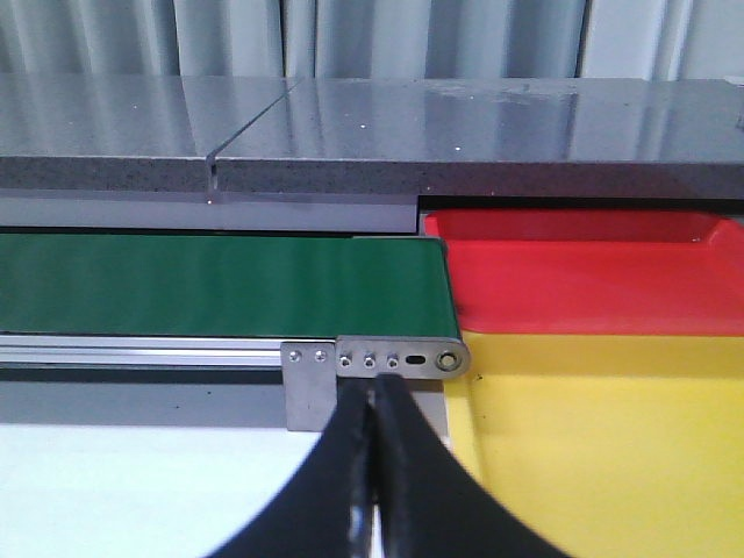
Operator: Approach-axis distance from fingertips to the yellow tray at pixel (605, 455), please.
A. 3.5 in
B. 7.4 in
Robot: B
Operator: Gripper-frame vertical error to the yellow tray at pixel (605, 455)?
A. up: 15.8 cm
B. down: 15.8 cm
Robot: B
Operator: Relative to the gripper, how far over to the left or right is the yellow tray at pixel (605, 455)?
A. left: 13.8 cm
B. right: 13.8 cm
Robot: B
